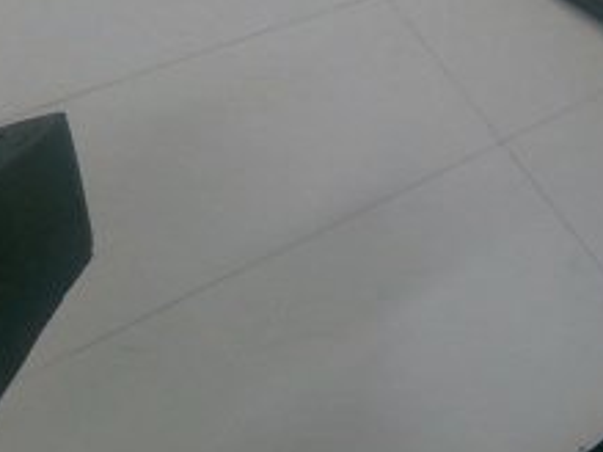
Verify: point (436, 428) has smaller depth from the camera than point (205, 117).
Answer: Yes.
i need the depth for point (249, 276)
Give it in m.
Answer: ~0.209 meters.
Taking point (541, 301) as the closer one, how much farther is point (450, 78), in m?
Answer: ~0.041 meters.
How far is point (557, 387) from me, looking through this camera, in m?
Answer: ~0.200 meters.
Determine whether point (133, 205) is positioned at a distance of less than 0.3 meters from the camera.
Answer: Yes.
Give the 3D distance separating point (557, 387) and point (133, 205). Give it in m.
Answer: ~0.160 meters.
